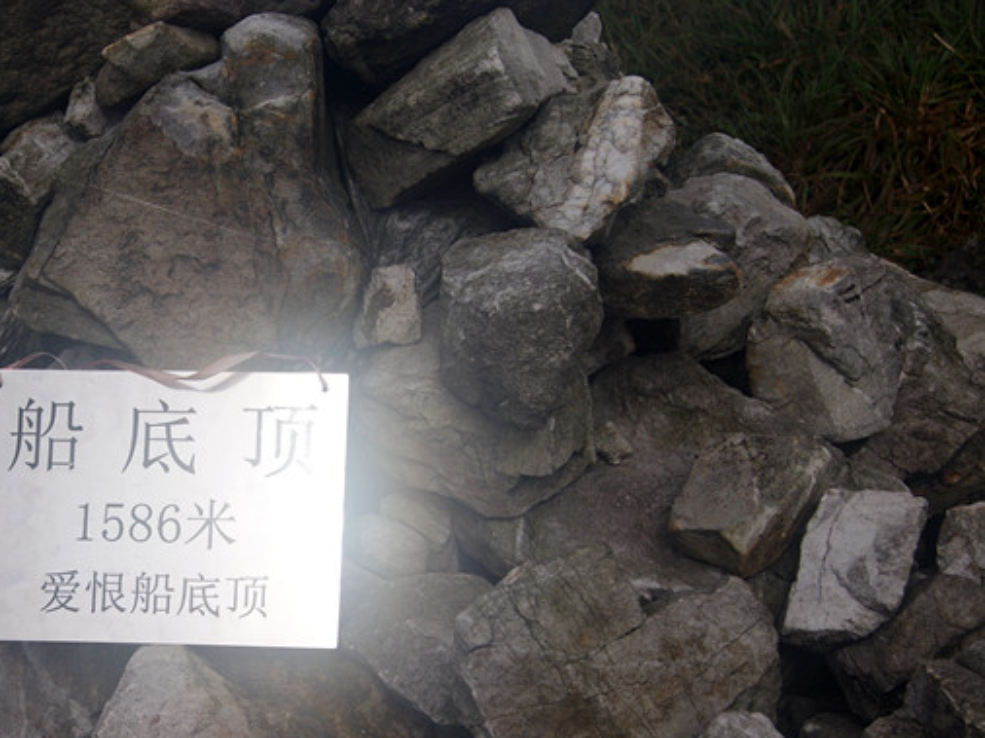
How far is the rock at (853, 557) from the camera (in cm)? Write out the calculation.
Edge pixels: (875, 489), (832, 646)
Physical size ≈ 18.5 cm
Size in the image = sqrt((875 - 832)^2 + (646 - 489)^2) = 163 px
Focal length ≈ 2250 px
Distance = focal length * physical size / size in the image = 2250 * 18.5 / 163 = 255.4 cm
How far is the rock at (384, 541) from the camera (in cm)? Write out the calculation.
Edge pixels: (346, 529), (431, 564)
Physical size ≈ 10.3 cm
Size in the image = sqrt((431 - 346)^2 + (564 - 529)^2) = 92 px
Distance = focal length * physical size / size in the image = 2250 * 10.3 / 92 = 251.9 cm
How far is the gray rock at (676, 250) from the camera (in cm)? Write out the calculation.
Edge pixels: (594, 260), (736, 260)
Physical size ≈ 17.1 cm
Size in the image = 736 - 594 = 142 px
Distance = focal length * physical size / size in the image = 2250 * 17.1 / 142 = 271.0 cm
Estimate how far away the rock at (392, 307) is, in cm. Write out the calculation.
Edge pixels: (388, 265), (388, 347)
Physical size ≈ 9.3 cm
Size in the image = 347 - 265 = 82 px
Distance = focal length * physical size / size in the image = 2250 * 9.3 / 82 = 255.2 cm
